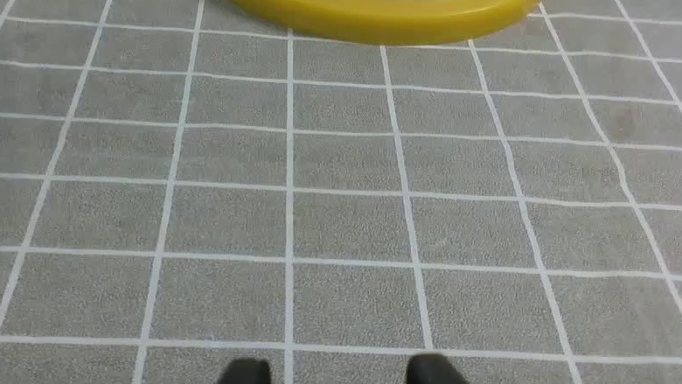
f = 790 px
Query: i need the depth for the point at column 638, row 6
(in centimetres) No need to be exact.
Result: 49 cm
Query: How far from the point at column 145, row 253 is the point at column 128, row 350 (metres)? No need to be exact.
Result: 0.04 m
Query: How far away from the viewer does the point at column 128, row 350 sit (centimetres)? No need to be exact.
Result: 26 cm
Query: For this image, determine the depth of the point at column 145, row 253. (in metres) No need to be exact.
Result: 0.29 m
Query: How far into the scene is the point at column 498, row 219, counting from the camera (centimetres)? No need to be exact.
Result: 33 cm
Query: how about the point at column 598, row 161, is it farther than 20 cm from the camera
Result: Yep
